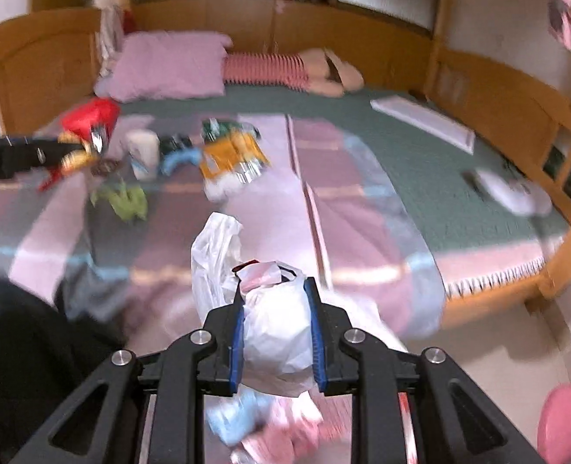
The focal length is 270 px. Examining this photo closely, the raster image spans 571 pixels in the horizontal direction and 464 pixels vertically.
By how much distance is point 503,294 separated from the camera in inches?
16.43

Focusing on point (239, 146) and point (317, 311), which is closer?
point (317, 311)

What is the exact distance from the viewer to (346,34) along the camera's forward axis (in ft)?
4.102

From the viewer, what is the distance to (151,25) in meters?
1.057

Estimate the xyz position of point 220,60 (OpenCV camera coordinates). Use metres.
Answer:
(-0.281, -0.747, 0.971)

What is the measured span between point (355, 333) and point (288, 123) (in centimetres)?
74.9

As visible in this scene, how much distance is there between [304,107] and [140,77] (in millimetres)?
673

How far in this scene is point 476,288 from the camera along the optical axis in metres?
0.398

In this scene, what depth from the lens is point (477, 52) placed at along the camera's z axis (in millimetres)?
982

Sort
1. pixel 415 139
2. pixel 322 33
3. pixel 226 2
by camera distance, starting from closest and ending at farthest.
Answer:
pixel 415 139
pixel 226 2
pixel 322 33

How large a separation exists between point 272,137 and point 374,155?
278 mm

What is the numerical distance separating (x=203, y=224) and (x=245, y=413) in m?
0.284

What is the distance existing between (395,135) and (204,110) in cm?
64.9

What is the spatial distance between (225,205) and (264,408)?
32.5 cm

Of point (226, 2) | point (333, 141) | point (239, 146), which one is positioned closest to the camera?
point (239, 146)

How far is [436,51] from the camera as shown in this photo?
126.7cm

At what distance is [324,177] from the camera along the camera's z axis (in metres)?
0.548

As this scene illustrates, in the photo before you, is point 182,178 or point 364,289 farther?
point 182,178

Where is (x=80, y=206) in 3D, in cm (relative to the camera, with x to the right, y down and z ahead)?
(-38.4, -4.3, 39.3)

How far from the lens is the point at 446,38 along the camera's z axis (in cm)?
118.3

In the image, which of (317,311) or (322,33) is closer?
(317,311)

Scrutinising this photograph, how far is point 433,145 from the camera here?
0.828m

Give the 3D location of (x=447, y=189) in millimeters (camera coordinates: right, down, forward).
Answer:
(423, -105, 602)
